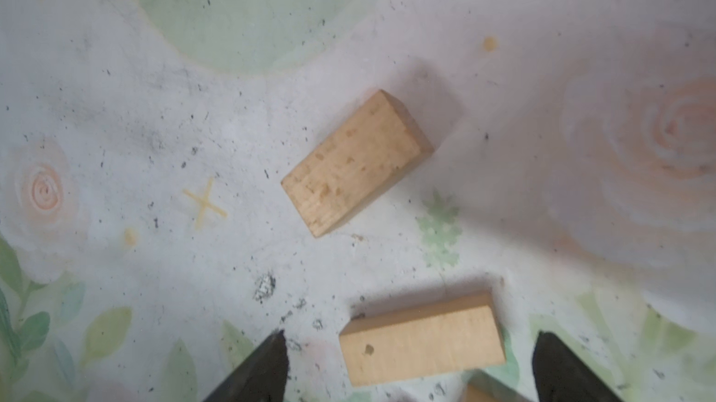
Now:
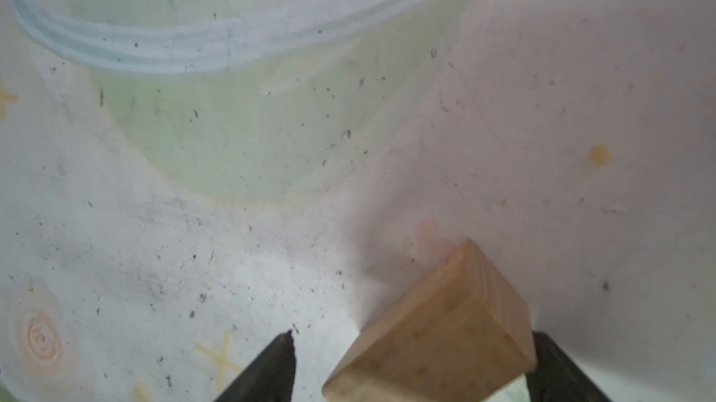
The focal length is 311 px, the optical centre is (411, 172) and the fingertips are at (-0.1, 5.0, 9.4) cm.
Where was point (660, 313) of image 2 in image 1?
[519, 156]
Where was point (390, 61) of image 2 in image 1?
out of view
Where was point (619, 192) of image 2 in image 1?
[499, 70]
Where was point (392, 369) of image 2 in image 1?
[331, 158]
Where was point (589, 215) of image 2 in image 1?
[479, 86]
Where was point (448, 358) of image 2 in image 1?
[368, 149]
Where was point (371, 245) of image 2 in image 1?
[331, 107]
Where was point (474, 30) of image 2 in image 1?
out of view
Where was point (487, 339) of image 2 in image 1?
[393, 133]
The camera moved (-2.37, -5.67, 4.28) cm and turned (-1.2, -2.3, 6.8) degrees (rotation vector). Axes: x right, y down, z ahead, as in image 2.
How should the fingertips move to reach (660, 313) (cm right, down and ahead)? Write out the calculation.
Match in image 1: (519, 156)
Lens distortion: small
Without the rotation = (519, 156) rotated by (1.2, 2.3, -6.8) degrees = (530, 136)
Shift in y = 136 - 313 = -177 px
Pixels from centre = 136 - 172 = -36 px
Depth = (focal length * move down - pixels from centre * move ahead) / shift = (311 * (-5.67) - (-36) * 4.28) / (-177) = (-1763.37 - (-154.08)) / (-177) = -1609.29 / (-177) = 9.1 cm
Right of the camera: about 7.3 cm
Down from the camera: about 3.9 cm
Offset = (right, down, depth) - fingertips = (7.3, 3.9, 9.1) - (-0.1, 5.0, 9.4) = (7.4, -1.1, -0.3) cm
Is that point where the fingertips would close? no
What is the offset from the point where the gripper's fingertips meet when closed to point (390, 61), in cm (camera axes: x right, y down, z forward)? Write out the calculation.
Match in image 1: out of view, so can't triangulate
Estimated depth: about 11.0 cm
Right of the camera: about -0.7 cm
Down from the camera: about -3.7 cm
Offset = (right, down, depth) - fingertips = (-0.7, -3.7, 11.0) - (-0.1, 5.0, 9.4) = (-0.6, -8.7, 1.6) cm
Is that point where the fingertips would close? no
